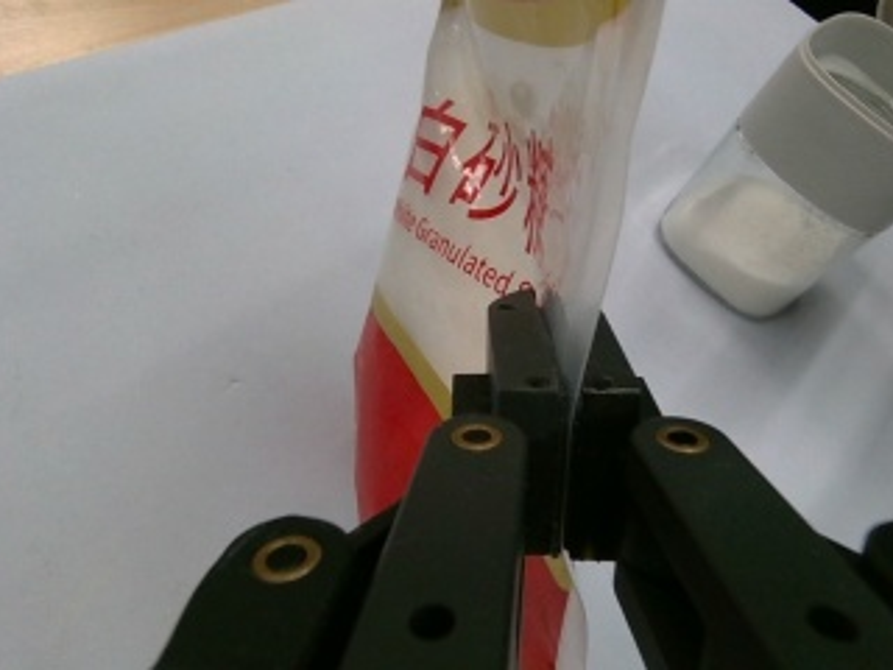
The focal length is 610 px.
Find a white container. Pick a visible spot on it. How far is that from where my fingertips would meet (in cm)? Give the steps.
Where the fingertips would meet: at (533, 346), depth ≈ 11.2 cm
White container: at (863, 124), depth ≈ 20.4 cm
Ahead = object depth - fingertip depth = 20.4 - 11.2 = 9.2 cm
Right of the fingertips ≈ 12.0 cm
Down from the fingertips ≈ -7.4 cm
Total distance = √(ahead² + right² + down²) = √(9.2² + 12.0² + (-7.4)²) = 16.8 cm
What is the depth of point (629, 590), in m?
0.078
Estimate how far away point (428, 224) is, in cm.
14.0
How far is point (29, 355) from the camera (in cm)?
18.7
